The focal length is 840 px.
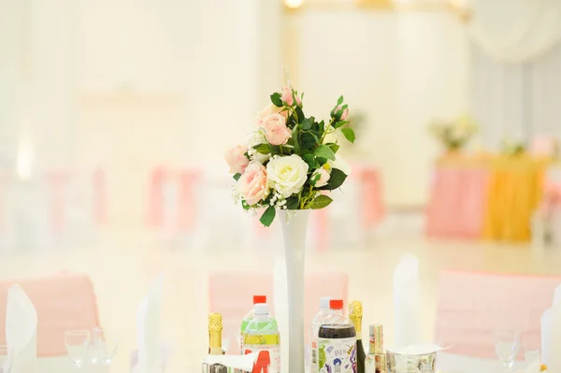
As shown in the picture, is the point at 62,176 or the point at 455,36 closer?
the point at 62,176

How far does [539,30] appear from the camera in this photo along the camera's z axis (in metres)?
11.6

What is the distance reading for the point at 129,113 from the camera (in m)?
13.2

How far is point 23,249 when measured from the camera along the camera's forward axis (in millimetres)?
9234

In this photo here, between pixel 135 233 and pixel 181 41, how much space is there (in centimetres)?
317

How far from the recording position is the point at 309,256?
8734mm

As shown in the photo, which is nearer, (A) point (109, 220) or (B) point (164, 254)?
(B) point (164, 254)

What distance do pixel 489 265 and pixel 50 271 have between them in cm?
407

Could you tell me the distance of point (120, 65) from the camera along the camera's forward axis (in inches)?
505

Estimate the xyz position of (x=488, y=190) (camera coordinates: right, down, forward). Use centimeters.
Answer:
(247, 4, 1002)

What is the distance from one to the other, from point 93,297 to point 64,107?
8.40m

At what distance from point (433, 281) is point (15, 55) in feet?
19.6

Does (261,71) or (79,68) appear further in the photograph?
(79,68)

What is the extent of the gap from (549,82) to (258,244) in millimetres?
5307

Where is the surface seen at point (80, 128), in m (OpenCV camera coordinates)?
(-3.11, -0.90, 13.12)

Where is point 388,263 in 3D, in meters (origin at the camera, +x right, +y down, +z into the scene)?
(1.06, 0.75, 8.23)

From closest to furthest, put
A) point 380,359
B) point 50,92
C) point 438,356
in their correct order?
1. point 380,359
2. point 438,356
3. point 50,92

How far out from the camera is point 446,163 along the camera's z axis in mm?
10273

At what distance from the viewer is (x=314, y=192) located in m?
1.90

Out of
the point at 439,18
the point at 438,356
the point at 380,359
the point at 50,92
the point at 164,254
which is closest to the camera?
the point at 380,359

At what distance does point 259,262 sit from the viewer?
827 cm

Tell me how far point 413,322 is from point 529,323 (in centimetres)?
52

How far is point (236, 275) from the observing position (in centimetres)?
271
